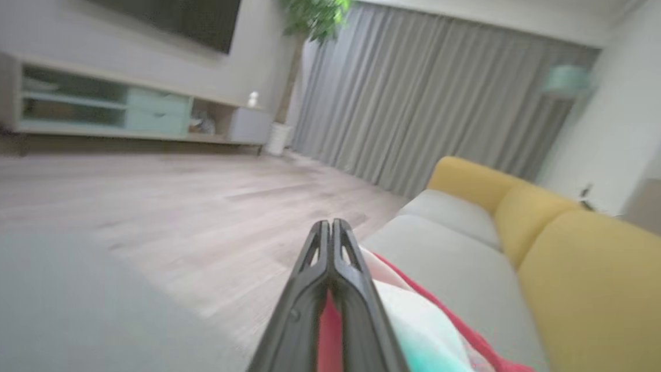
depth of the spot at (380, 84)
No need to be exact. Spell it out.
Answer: Three hundred fifty-six centimetres.
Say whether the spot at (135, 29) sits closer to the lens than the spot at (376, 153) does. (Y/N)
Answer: Y.
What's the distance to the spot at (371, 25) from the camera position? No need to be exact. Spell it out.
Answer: Three hundred fifty-six centimetres.
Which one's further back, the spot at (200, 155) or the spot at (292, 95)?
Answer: The spot at (292, 95).
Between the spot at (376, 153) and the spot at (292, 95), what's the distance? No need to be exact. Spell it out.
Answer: One hundred twenty-three centimetres.
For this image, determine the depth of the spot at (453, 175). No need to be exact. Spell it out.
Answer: Two hundred sixty-five centimetres.
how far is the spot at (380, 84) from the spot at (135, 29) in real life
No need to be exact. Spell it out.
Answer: Two hundred fifty-one centimetres.
